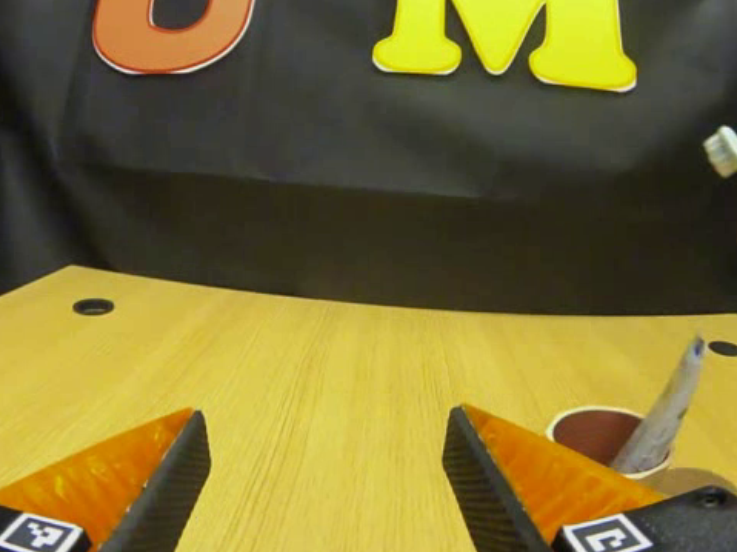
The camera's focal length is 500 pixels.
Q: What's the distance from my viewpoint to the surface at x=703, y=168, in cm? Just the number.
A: 55.0
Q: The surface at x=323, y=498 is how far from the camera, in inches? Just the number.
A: 10.7
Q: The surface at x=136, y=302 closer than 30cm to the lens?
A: No
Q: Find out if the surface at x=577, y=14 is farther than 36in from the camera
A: No
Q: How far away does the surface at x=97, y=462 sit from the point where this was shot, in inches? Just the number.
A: 4.2
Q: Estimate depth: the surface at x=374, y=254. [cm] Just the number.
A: 62.2
